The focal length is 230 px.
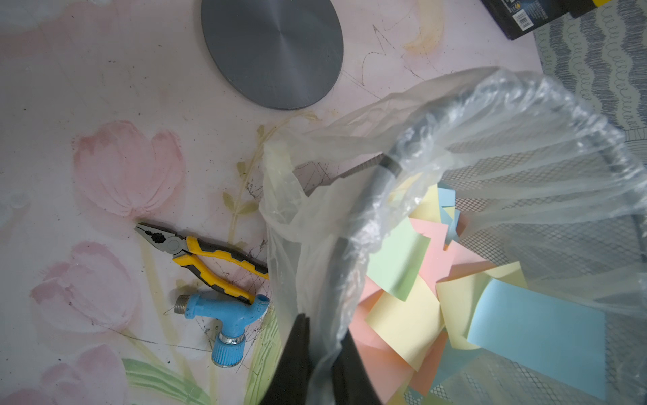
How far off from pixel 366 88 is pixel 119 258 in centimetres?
40.5

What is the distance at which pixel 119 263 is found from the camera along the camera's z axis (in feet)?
0.88

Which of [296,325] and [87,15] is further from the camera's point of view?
[87,15]

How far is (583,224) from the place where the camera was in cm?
16.5

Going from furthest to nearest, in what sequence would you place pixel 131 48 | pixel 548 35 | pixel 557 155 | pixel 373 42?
pixel 548 35
pixel 373 42
pixel 131 48
pixel 557 155

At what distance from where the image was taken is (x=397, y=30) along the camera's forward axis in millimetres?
394

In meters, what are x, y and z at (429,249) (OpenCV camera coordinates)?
(0.102, 0.045, 0.211)

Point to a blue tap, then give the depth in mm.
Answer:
(224, 316), 285 mm

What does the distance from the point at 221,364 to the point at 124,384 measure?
0.361 ft

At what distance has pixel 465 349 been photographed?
0.21 metres

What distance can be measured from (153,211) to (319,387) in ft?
0.96

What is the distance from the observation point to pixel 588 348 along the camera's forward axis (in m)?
0.16

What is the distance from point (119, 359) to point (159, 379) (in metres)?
0.05

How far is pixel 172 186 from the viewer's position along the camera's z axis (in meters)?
0.28

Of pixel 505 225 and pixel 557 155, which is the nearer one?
pixel 557 155

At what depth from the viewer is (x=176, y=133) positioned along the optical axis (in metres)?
0.29

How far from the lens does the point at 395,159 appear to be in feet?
0.27

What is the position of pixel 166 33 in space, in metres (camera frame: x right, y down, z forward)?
(-0.190, -0.190, 0.282)
